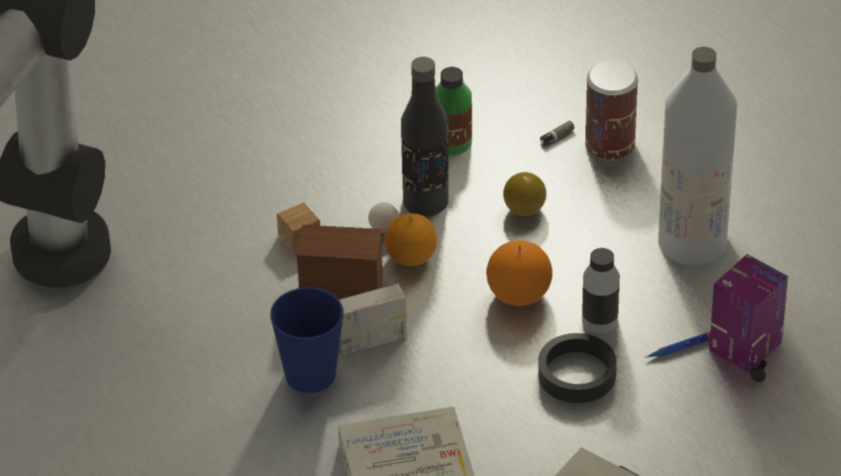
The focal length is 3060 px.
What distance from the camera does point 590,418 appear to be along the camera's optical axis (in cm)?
367.7

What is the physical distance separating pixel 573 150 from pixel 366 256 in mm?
397

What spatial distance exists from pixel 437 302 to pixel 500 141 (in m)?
0.31

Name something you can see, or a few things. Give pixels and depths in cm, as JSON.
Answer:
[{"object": "box", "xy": [748, 312], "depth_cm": 366.2}, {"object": "ball", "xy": [525, 193], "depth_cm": 389.5}]

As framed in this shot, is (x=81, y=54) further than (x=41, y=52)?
Yes

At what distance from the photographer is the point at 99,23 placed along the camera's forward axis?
4227 mm

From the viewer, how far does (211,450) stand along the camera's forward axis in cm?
365.0

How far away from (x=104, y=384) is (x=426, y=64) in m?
0.56

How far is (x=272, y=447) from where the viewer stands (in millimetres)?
3652

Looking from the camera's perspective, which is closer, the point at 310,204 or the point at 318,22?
the point at 310,204

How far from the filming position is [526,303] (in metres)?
3.79

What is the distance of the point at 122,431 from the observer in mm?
3674

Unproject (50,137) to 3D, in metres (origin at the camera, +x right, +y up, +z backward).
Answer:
(-0.450, 0.122, -3.719)

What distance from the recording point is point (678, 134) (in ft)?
12.22

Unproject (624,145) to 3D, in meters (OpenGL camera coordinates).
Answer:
(0.266, 0.121, -3.990)

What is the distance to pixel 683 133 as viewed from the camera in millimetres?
3719

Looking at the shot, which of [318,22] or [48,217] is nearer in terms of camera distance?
[48,217]

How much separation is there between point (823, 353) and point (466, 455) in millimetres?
481
